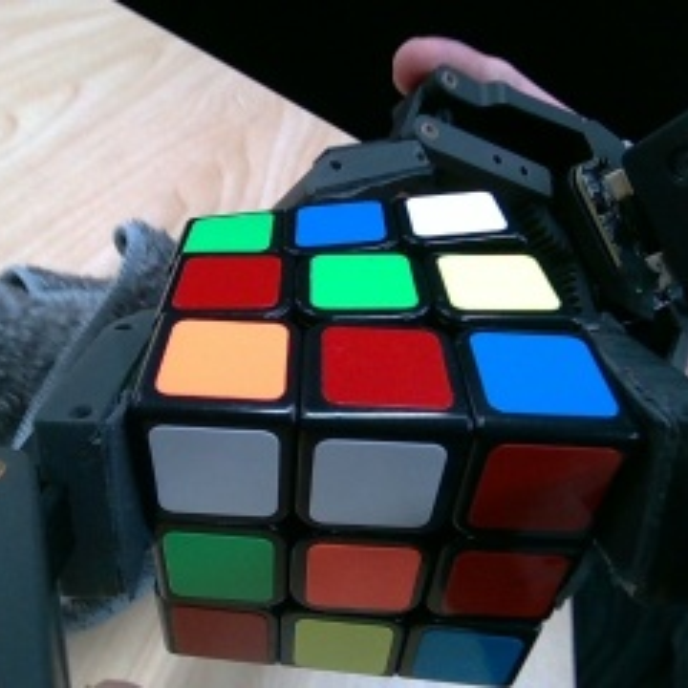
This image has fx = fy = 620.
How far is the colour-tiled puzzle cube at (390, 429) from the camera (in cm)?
7.0
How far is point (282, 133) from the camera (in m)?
0.454
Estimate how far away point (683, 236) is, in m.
0.161
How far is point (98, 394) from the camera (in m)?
0.076
